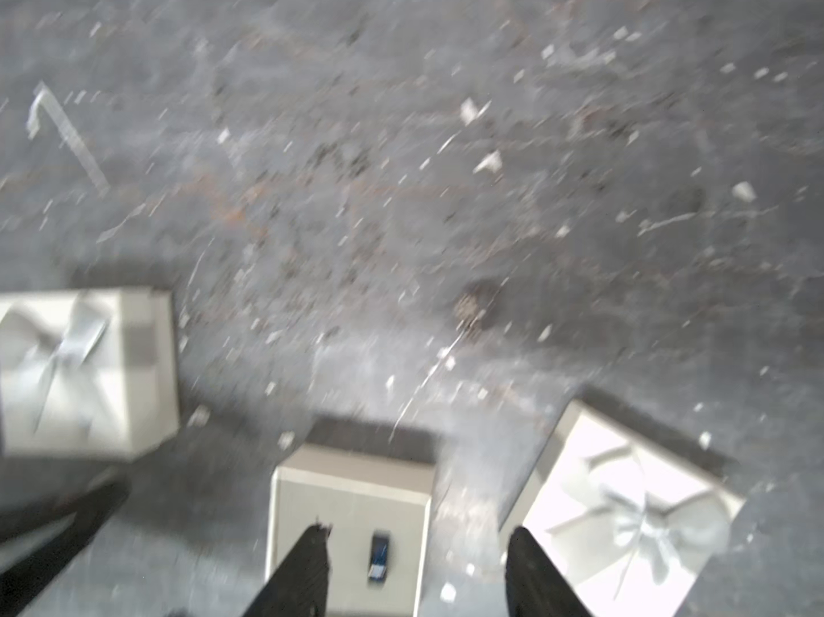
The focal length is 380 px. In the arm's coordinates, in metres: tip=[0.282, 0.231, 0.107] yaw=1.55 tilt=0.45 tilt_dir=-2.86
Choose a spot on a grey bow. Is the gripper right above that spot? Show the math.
Grey bow: pixel (678, 536)
Where the gripper would land: (452, 426)
Offset right in the picture ≈ 0.098 m
Offset up in the picture ≈ -0.034 m
Picture right, in the arm's axes = (cos(yaw), sin(yaw)) = (cos(1.55), sin(1.55)) = (0.021, 1.000)
Picture up, in the arm's axes = (-sin(yaw), cos(yaw)) = (-1.000, 0.021)
Move = offset right · picture right + offset up · picture up = 0.098 · (0.021, 1.000) + (-0.034) · (-1.000, 0.021) = (0.036, 0.097) m
Goal = tip + move = (0.282, 0.231) + (0.036, 0.097) = (0.318, 0.328) m
Length of the move = √(0.036² + 0.097²) = 0.103 m
Lined up (within 0.02 m)? 0.103 ≥ 0.02, so no
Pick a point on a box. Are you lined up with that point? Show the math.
Box: pixel (83, 349)
Where the gripper would land: (452, 426)
Offset right in the picture ≈ -0.169 m
Offset up in the picture ≈ 0.035 m
Picture right, in the arm's axes = (cos(yaw), sin(yaw)) = (cos(1.55), sin(1.55)) = (0.021, 1.000)
Picture up, in the arm's axes = (-sin(yaw), cos(yaw)) = (-1.000, 0.021)
Move = offset right · picture right + offset up · picture up = -0.169 · (0.021, 1.000) + 0.035 · (-1.000, 0.021) = (-0.039, -0.168) m
Goal = tip + move = (0.282, 0.231) + (-0.039, -0.168) = (0.243, 0.063) m
Length of the move = √((-0.039)² + (-0.168)²) = 0.172 m
Lined up (within 0.02 m)? 0.172 ≥ 0.02, so no
